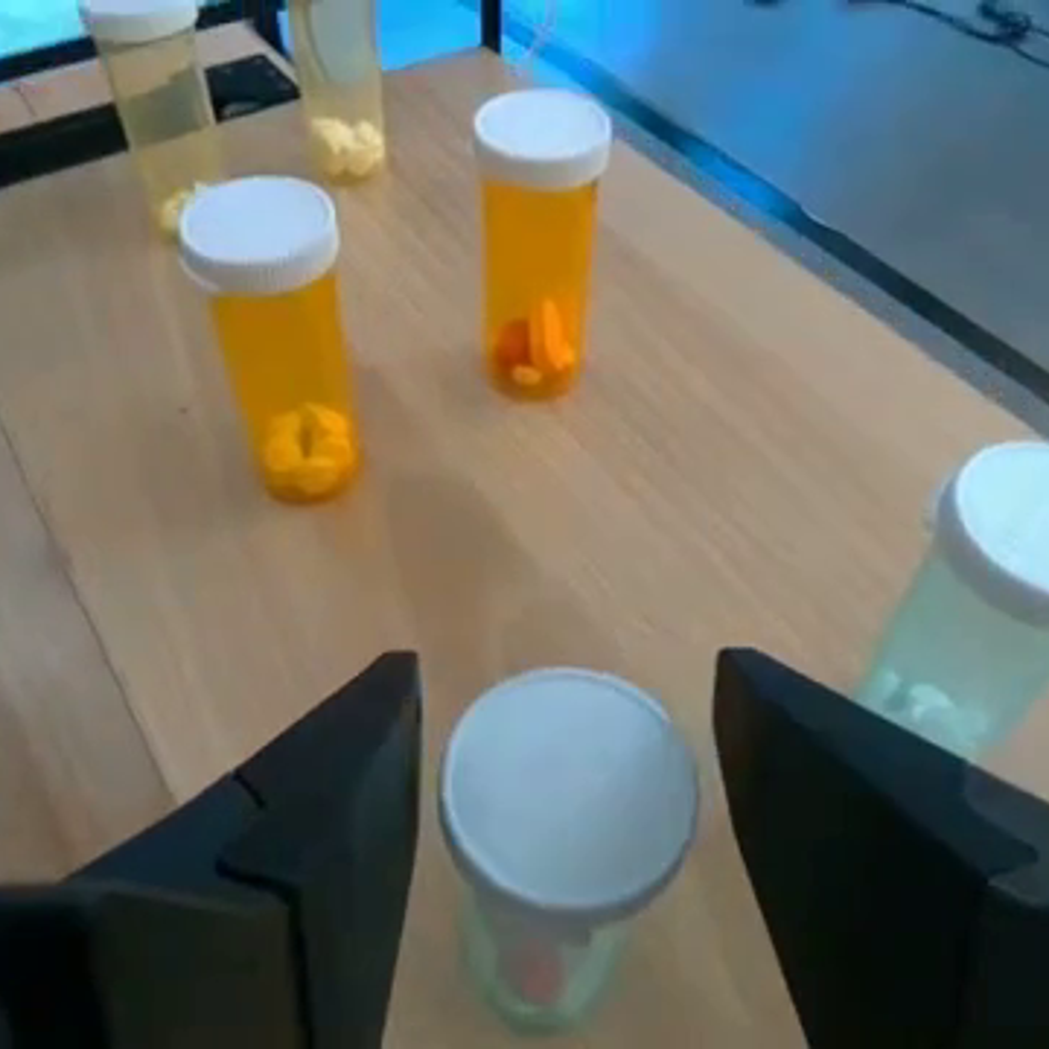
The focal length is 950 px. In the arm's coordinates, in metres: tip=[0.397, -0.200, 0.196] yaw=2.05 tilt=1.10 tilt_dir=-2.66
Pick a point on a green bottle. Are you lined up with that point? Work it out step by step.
Green bottle: pixel (558, 846)
Where the gripper would land if lowered straight down: (584, 685)
Error right in the picture ≈ -0.003 m
Error up in the picture ≈ -0.021 m
Picture right, in the arm's axes = (cos(yaw), sin(yaw)) = (cos(2.05), sin(2.05)) = (-0.461, 0.887)
Picture up, in the arm's axes = (-sin(yaw), cos(yaw)) = (-0.887, -0.461)
Move = error right · picture right + error up · picture up = -0.003 · (-0.461, 0.887) + (-0.021) · (-0.887, -0.461) = (0.020, 0.007) m
Target = tip + move = (0.397, -0.200) + (0.020, 0.007) = (0.417, -0.193) m
Distance to move = √(0.020² + 0.007²) = 0.021 m
Lined up (within 0.02 m)? 0.021 ≥ 0.02, so no
